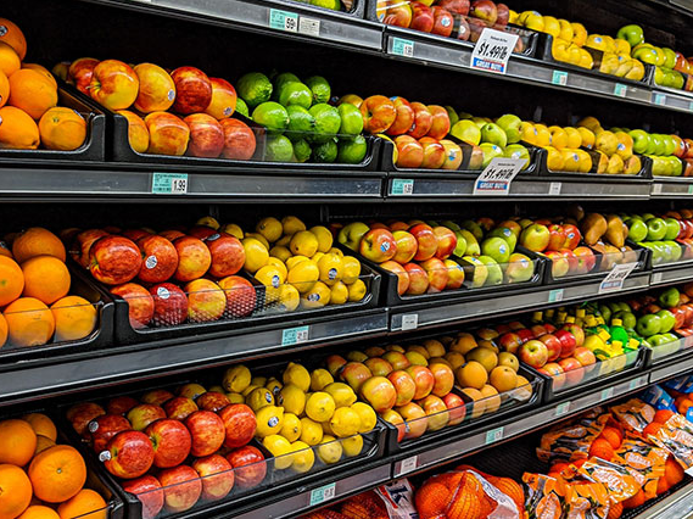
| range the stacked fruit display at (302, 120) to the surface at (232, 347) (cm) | 38 |
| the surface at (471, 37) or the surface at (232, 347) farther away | surface at (471, 37) |
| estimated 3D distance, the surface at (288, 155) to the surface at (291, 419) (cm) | 40 |
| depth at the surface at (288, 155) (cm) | 113 |
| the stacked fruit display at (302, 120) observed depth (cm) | 122 |
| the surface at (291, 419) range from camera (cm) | 122 |
